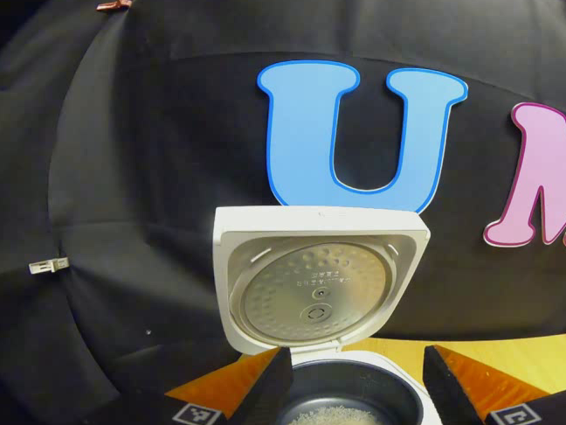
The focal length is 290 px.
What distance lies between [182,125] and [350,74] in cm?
31.4

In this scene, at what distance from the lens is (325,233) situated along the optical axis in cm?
24.5

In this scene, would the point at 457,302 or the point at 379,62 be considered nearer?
the point at 379,62

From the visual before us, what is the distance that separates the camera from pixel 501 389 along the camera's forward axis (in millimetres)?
61

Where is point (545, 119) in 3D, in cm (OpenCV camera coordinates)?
(42.7, -19.9, 29.4)

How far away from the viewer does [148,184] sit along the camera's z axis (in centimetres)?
54.8

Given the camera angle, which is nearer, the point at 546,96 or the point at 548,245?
the point at 546,96

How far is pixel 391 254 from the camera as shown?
11.81 inches

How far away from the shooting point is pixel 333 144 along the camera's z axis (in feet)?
1.393

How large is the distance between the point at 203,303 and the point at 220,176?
352 millimetres

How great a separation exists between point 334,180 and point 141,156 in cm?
40.5

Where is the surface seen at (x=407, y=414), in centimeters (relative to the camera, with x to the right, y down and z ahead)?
(13.9, 30.4, 24.8)

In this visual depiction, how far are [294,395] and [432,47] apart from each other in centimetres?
66.5

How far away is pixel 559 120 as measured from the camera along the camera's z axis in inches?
11.14

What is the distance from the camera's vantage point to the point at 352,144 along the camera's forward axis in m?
0.419

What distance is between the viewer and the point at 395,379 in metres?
0.295

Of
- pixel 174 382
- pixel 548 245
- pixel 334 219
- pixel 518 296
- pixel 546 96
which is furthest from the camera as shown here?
pixel 174 382

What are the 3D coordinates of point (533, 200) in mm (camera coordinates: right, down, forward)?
(435, -32, 348)

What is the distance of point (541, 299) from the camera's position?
40.0 cm

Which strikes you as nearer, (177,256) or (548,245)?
(548,245)

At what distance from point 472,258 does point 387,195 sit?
0.222 m

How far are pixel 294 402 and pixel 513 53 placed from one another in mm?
762

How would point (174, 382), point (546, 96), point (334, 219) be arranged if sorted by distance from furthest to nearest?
point (174, 382), point (546, 96), point (334, 219)
